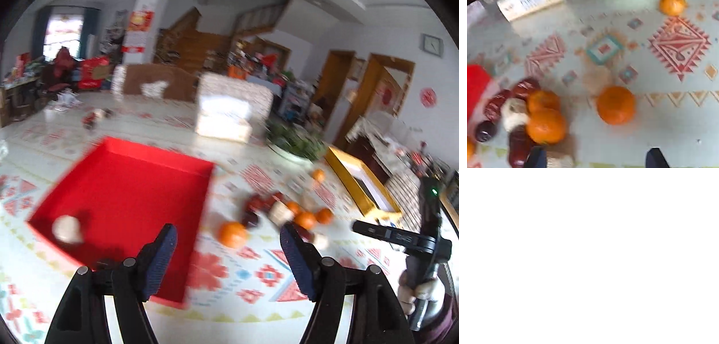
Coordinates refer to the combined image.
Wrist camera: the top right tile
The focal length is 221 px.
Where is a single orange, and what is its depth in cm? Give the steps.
Position in the image: (616, 105)
Edges: (595, 105), (636, 105)
Apparent span = 636 − 595 = 41 px
Physical span ≈ 3.6 cm
Distance from the camera = focal length × physical span / apparent span = 221 × 3.6 / 41 = 19.4 cm
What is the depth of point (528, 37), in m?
0.365
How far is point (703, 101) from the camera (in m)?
0.181
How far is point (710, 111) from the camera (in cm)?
17.3
